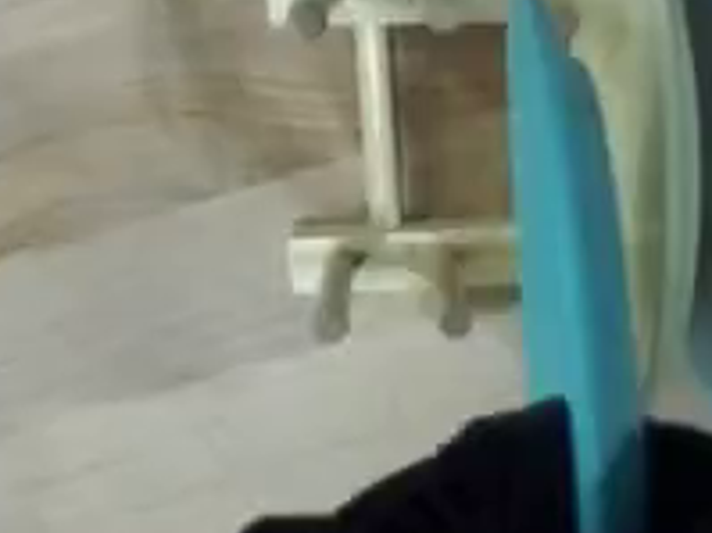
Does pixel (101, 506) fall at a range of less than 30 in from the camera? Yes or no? Yes
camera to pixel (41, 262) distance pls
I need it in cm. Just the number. 36.2
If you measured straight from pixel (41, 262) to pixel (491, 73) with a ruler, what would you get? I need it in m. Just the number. 0.127
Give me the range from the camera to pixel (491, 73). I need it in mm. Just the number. 342
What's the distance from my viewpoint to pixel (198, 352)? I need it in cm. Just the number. 36.6
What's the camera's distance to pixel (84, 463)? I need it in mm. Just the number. 376
